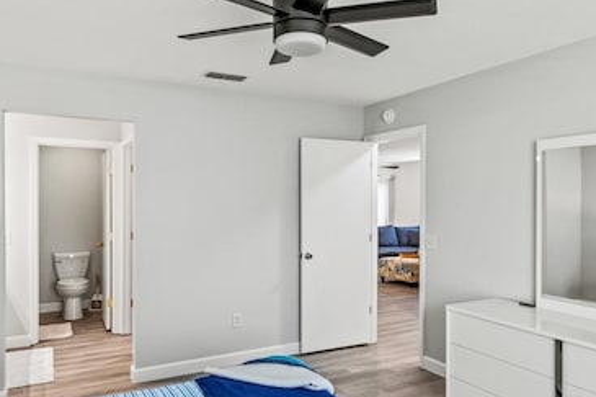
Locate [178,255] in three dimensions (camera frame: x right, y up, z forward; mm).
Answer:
(-1011, -489, 4240)

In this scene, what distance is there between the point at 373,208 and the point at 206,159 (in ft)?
5.87

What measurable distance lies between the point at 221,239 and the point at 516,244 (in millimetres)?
2444

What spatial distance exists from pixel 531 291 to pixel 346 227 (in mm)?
1976

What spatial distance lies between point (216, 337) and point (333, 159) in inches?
79.3

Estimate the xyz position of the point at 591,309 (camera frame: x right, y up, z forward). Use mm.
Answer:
(1794, -676, 2947)

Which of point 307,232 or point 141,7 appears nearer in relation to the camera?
point 141,7

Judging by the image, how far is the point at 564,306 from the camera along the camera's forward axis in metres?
3.12

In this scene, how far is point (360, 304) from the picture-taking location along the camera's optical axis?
5.04 meters

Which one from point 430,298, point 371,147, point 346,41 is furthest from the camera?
point 371,147

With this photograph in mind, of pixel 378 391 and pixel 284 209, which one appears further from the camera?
pixel 284 209

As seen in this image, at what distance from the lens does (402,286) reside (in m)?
8.68

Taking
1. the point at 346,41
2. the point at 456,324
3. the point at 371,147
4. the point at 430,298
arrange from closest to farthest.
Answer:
the point at 346,41
the point at 456,324
the point at 430,298
the point at 371,147

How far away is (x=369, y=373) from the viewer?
13.9ft

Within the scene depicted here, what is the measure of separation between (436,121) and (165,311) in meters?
2.81

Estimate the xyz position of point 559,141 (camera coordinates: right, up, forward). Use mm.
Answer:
(1712, 373, 3167)

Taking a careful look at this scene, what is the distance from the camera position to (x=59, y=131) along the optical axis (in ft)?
17.8

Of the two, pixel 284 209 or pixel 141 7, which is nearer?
pixel 141 7

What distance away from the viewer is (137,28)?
289 cm

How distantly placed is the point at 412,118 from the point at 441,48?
50.6 inches

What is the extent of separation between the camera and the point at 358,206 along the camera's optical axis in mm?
5034

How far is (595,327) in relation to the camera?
2.79 m

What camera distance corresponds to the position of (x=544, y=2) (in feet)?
8.17
